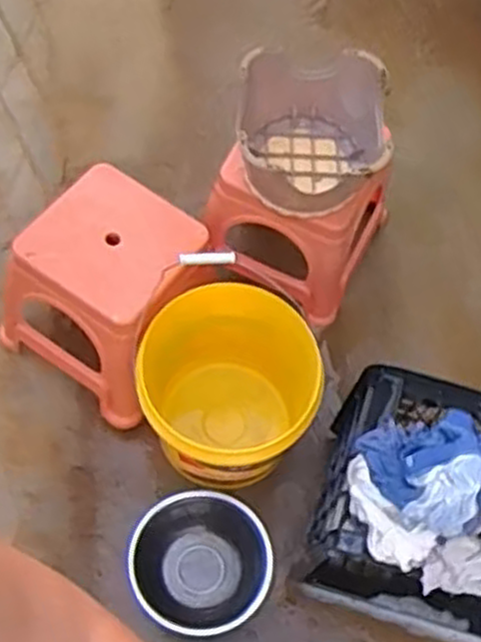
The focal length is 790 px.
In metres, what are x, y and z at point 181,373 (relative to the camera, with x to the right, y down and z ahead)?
(-0.104, 0.093, 1.364)

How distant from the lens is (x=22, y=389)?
53.67 inches

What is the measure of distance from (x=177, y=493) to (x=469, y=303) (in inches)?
26.86

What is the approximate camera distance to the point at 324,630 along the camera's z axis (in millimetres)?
1230

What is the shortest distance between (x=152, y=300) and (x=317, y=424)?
403 millimetres

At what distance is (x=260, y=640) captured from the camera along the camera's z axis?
47.71 inches

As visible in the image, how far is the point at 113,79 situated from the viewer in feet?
6.010

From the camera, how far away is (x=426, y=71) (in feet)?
5.750

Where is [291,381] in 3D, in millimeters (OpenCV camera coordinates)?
(90, 109, 1388)

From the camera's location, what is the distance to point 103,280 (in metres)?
1.157

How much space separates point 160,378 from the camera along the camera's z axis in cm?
137.2

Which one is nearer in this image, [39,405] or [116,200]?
[116,200]

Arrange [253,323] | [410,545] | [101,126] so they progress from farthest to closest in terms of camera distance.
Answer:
[101,126]
[253,323]
[410,545]

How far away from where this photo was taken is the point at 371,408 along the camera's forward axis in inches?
42.72

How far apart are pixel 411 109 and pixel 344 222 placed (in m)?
0.575

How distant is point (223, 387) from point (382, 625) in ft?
1.579

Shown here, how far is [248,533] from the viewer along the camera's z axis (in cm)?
123.3

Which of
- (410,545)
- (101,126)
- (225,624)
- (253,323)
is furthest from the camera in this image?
(101,126)

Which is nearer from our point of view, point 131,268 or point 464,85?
point 131,268

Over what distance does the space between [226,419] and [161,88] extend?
81.1cm

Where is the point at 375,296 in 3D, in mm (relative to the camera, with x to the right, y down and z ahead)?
(262, -46, 1543)

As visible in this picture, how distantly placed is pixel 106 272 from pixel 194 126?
0.665 m

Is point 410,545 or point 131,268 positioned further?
point 131,268
